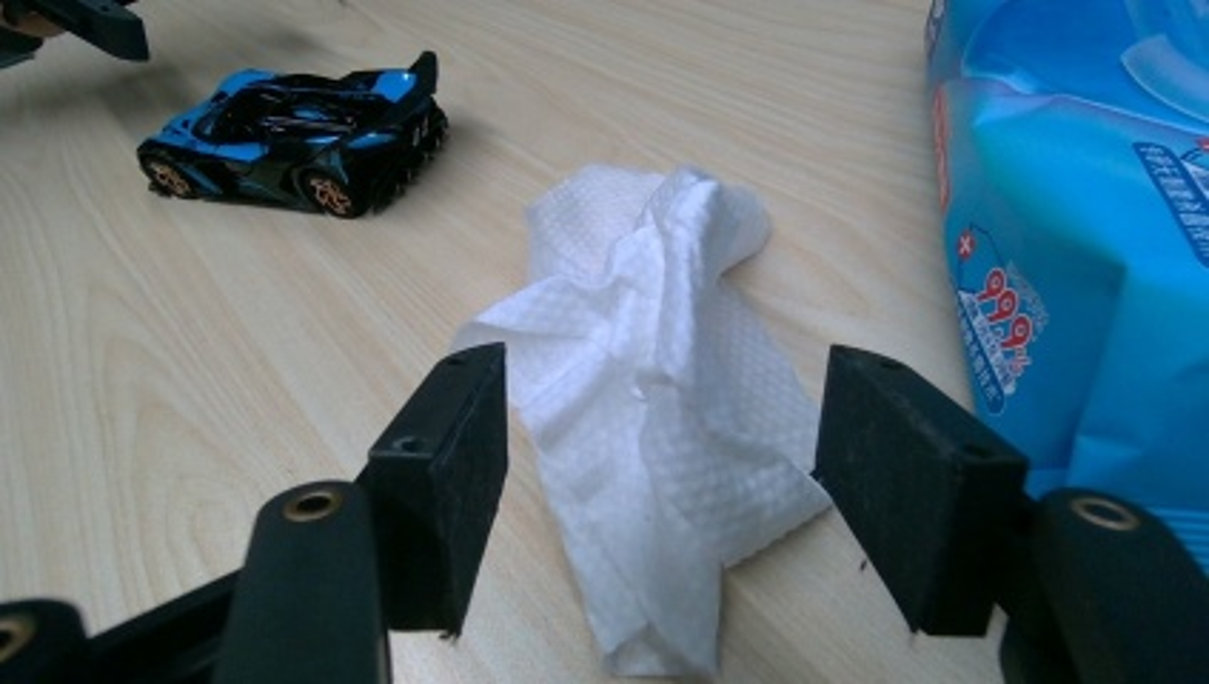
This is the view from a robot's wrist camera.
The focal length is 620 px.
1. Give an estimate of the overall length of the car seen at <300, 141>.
13.2 cm
